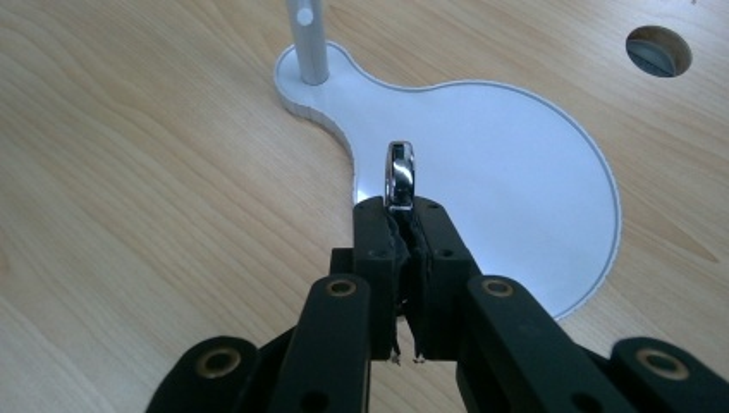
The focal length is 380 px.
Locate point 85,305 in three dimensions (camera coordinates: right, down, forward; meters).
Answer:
(-0.171, 0.061, 0.227)

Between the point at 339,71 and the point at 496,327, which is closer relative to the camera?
the point at 496,327

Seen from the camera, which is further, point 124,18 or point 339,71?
point 124,18

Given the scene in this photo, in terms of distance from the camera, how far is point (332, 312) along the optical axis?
6.5 centimetres

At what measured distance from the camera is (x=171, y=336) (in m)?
0.222

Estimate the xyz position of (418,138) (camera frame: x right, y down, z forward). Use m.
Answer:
(0.037, -0.045, 0.250)

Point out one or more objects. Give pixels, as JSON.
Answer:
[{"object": "shiny silver metal ring", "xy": [399, 176]}]

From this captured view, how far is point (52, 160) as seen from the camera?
10.13 inches

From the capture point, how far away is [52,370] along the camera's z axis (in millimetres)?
216

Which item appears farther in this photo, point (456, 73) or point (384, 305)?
point (456, 73)

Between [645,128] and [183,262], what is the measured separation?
334 mm

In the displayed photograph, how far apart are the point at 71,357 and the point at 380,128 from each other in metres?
0.234

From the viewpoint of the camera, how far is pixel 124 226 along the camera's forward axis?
243 mm

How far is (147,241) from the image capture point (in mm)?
240

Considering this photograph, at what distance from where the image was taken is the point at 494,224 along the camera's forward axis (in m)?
0.232

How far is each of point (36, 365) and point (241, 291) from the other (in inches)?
4.83

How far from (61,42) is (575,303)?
0.410 m

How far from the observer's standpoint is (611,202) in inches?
9.34
